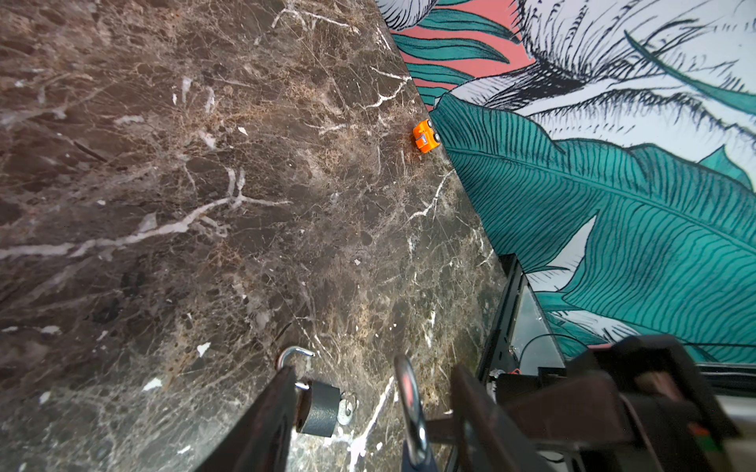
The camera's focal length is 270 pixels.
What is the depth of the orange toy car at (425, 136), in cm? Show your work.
Physical size ≈ 4.2 cm
Edges: (418, 124), (432, 148)
Size in pixels = √((432 − 418)² + (148 − 124)²) = 28 px
Depth = focal length × physical size / size in pixels = 270 × 4.2 / 28 = 40.5 cm
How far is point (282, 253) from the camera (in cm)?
22.7
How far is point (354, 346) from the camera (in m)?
0.25
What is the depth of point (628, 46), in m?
0.38
